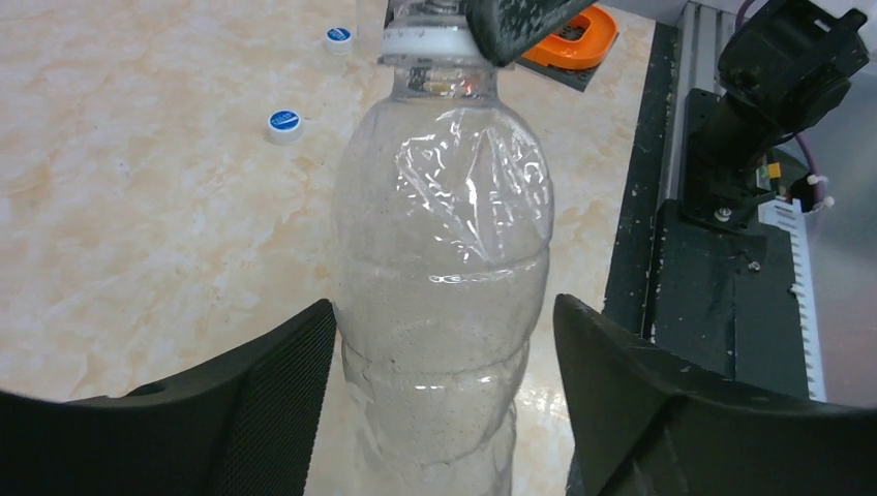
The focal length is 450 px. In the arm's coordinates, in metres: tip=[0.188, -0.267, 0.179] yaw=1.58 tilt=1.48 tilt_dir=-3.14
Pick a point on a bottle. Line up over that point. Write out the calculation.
Bottle: at (443, 198)
Going straight down, the gripper lands at: (445, 306)
Gap right in the picture ~ -0.004 m
Gap up in the picture ~ -0.006 m (measured in the arm's xy plane; from this camera angle, the point appears above the landing spot)
Picture right, in the arm's axes = (cos(yaw), sin(yaw)) = (cos(1.58), sin(1.58)) = (-0.009, 1.000)
Picture up, in the arm's axes = (-sin(yaw), cos(yaw)) = (-1.000, -0.009)
Move = gap right * picture right + gap up * picture up = -0.004 * (-0.009, 1.000) + (-0.006) * (-1.000, -0.009) = (0.006, -0.004) m
Goal = tip + move = (0.188, -0.267) + (0.006, -0.004) = (0.194, -0.271) m
Length of the move = sqrt(0.006**2 + (-0.004)**2) = 0.007 m
Lined up already (within 0.02 m)? 0.007 < 0.02, so yes
